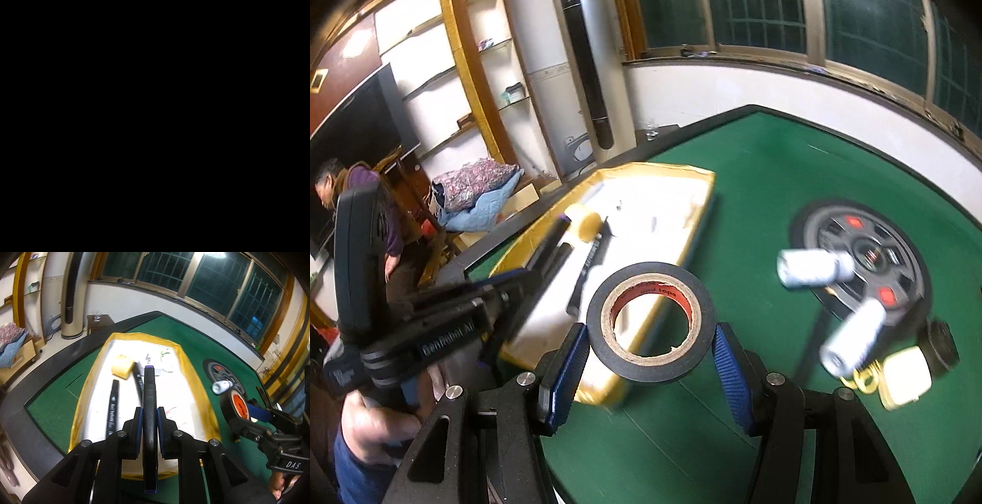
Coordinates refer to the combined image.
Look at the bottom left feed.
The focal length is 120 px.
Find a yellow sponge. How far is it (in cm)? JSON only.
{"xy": [121, 367], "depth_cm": 19.3}
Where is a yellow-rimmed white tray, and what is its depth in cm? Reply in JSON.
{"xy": [196, 378], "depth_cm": 21.4}
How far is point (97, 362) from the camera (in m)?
0.182
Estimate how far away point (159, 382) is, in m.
0.236
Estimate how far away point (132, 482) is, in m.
0.105
